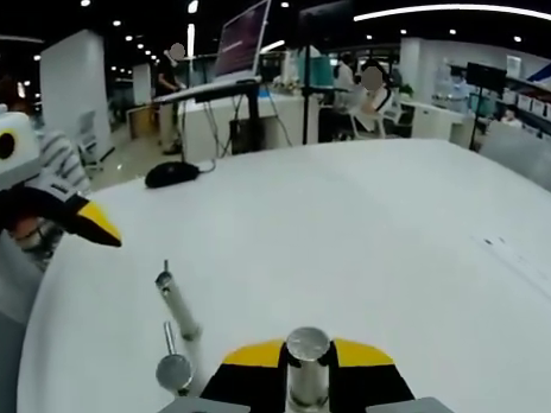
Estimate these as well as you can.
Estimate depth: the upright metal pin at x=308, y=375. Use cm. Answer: Maybe 9.9 centimeters.
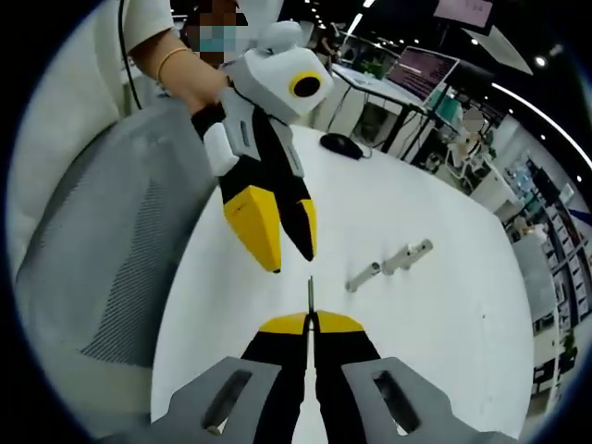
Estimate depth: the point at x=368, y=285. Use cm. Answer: Maybe 25.5 centimeters.
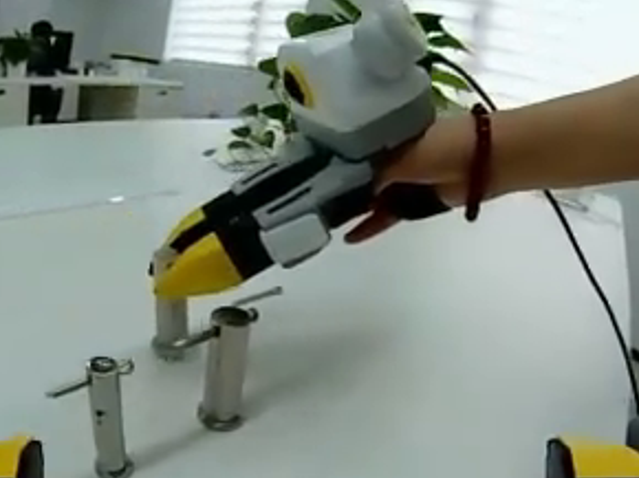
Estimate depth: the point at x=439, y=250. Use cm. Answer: Maybe 57.7 centimeters.
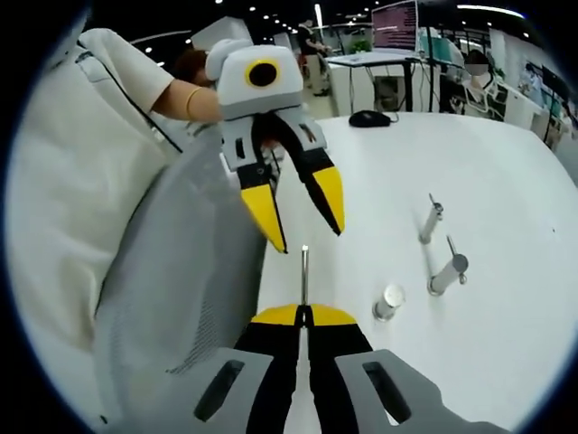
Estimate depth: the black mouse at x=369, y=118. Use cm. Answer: Maybe 40.2 centimeters.
